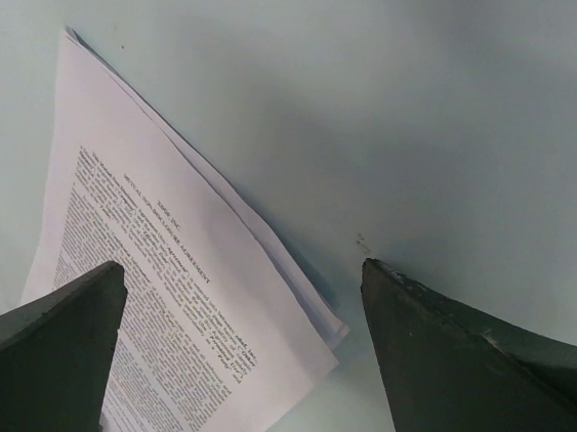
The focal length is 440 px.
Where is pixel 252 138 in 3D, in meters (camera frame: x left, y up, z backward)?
(0.015, 0.031, -0.183)

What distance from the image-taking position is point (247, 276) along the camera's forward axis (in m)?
0.21

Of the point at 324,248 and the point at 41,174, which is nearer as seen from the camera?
the point at 324,248

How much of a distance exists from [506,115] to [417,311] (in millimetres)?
63

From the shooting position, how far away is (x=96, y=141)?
0.25 m

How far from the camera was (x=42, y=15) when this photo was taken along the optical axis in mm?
254

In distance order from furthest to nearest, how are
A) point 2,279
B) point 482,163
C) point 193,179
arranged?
point 2,279 → point 193,179 → point 482,163

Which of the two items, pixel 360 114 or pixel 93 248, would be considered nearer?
pixel 360 114

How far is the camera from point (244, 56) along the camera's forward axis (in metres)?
0.17

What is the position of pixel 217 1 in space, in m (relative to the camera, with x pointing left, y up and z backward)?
(0.028, 0.085, -0.176)

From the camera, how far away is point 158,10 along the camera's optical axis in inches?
7.71

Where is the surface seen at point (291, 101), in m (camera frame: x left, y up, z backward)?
(-0.001, 0.042, -0.168)

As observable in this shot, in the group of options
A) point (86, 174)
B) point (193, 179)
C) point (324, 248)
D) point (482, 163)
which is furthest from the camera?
point (86, 174)

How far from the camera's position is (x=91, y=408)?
4.40 inches

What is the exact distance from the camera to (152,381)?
11.33 inches

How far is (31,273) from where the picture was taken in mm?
366

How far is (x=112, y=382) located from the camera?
0.32m

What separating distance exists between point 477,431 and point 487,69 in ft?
0.31

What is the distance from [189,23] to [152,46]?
0.03 meters

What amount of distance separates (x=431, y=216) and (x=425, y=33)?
5.6 cm

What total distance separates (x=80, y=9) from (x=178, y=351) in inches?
7.88

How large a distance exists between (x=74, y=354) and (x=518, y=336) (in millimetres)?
94

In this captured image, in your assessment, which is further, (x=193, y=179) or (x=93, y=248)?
(x=93, y=248)
